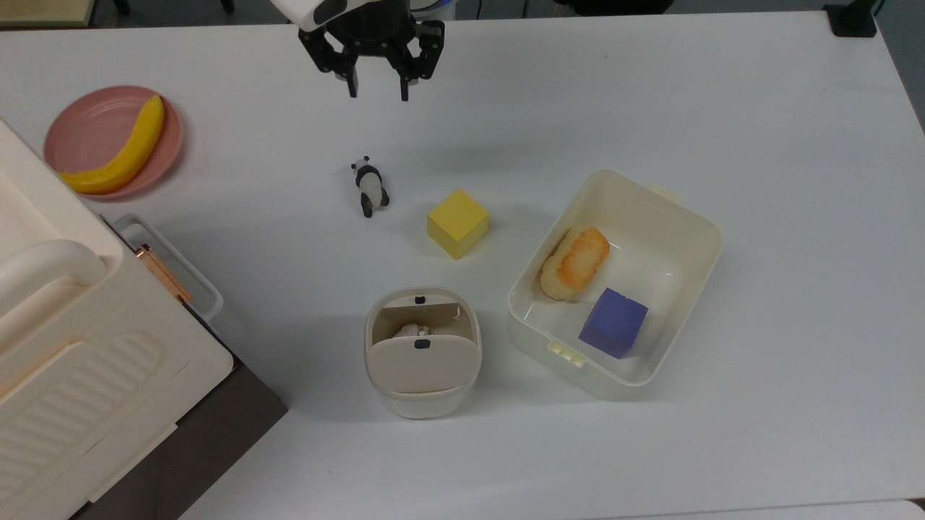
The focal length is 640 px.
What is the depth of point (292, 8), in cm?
49.9
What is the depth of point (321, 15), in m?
0.509
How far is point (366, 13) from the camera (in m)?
0.552
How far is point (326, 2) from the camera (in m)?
0.502
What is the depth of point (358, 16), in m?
0.557
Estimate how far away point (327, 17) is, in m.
0.516
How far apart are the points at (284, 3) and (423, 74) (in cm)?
19.0
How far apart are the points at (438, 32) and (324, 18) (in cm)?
14.1
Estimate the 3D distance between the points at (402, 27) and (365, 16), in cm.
5.7
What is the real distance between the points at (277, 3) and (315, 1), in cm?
3.5
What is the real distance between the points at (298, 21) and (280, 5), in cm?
2.2
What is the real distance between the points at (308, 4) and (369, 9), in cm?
6.7
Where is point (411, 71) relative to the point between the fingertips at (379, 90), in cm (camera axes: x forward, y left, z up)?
-4.9, -3.9, 0.6
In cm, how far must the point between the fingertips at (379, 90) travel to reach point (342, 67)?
6.3
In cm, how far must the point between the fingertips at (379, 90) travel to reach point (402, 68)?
6.5
